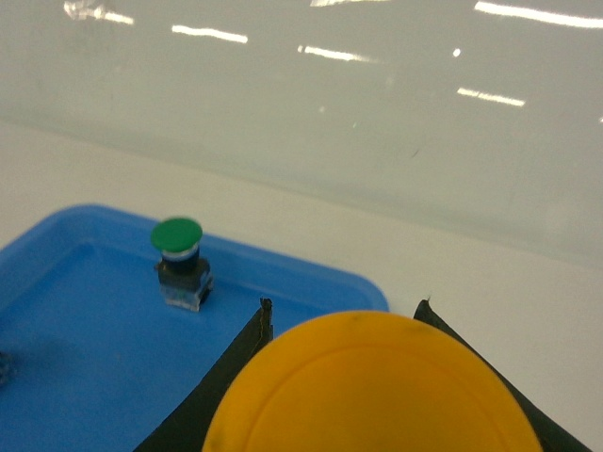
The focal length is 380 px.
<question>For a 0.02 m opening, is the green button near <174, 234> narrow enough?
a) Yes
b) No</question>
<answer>b</answer>
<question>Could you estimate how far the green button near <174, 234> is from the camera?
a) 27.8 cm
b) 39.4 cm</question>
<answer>a</answer>
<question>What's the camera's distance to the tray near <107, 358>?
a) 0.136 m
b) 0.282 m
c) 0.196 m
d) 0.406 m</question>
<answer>b</answer>
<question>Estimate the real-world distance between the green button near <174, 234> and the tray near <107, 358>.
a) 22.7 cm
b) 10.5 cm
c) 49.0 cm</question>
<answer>b</answer>
